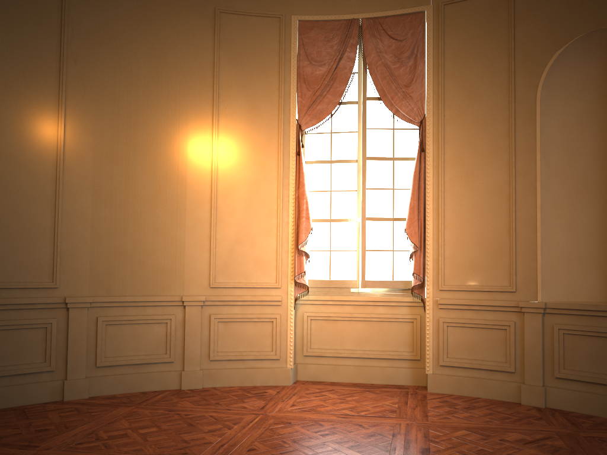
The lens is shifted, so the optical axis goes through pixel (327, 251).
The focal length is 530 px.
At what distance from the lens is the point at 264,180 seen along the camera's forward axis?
5.32 m

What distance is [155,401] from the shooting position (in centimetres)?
451

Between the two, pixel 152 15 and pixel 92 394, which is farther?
pixel 152 15

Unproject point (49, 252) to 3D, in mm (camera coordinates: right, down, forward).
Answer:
(-2398, 8, 4529)

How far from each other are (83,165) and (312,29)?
2623 mm

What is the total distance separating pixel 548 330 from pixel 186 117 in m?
3.89

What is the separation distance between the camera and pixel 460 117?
5.01 meters

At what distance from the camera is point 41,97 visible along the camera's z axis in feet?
14.8

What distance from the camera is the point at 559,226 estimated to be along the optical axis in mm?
4700

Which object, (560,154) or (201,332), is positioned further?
(201,332)

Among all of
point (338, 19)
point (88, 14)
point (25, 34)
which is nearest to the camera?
point (25, 34)

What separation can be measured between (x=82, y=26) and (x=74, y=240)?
194 cm

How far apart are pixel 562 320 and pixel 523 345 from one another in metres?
0.41

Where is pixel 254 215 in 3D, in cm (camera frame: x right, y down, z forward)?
(-74, -37, 529)

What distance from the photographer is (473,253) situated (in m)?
4.89

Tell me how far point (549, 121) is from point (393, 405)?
2.86m

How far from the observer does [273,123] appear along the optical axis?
211 inches

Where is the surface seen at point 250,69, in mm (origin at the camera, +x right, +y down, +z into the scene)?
(-786, -1858, 5343)

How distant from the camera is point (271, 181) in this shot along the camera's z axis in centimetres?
532

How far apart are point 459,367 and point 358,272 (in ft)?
4.46

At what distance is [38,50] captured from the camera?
178 inches

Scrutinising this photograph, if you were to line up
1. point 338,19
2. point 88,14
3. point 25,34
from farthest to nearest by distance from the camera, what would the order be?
1. point 338,19
2. point 88,14
3. point 25,34

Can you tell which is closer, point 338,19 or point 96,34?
point 96,34
